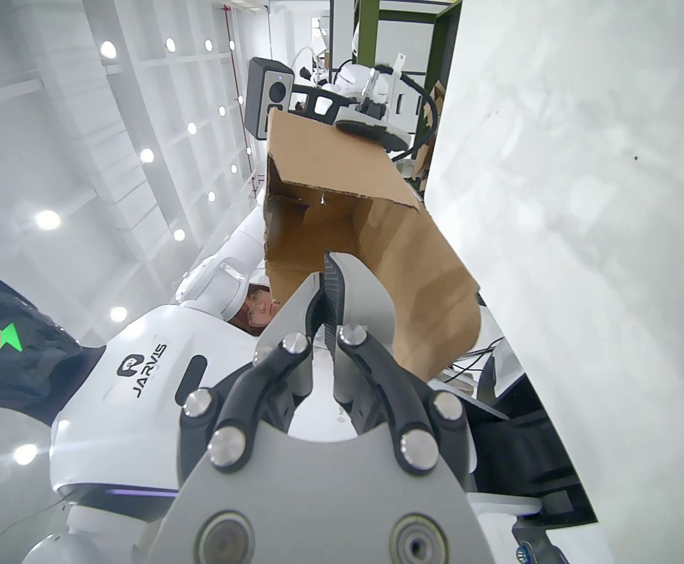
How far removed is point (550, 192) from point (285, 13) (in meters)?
7.365

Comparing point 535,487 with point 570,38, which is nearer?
point 570,38

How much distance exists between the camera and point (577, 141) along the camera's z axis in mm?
237

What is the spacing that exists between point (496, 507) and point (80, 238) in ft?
16.472

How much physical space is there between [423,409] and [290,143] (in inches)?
5.91

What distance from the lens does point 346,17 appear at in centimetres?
131.0

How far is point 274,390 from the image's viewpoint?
0.240ft

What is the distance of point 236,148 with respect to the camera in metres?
6.486

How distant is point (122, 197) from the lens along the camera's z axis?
3.863 meters

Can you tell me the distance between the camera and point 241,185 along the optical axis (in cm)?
676.5

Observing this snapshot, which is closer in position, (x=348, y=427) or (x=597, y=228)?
(x=597, y=228)

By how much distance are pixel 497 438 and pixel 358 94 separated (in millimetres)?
811

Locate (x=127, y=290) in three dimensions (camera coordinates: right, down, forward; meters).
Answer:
(-3.322, 0.345, 3.959)

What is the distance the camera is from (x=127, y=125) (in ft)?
13.269

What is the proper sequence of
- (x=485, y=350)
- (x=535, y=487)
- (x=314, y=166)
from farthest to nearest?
(x=485, y=350)
(x=535, y=487)
(x=314, y=166)

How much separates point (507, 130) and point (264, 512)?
466mm

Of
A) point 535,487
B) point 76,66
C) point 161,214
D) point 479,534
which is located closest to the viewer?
point 479,534

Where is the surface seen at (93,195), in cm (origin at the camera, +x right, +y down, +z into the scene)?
(-363.0, -111.9, 362.5)

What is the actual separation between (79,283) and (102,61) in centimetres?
334.6

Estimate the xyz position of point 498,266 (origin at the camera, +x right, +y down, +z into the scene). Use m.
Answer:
(0.251, -0.005, 0.380)

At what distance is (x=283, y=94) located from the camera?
0.239m

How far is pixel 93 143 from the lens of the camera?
343.6 cm

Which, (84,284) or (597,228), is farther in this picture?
(84,284)
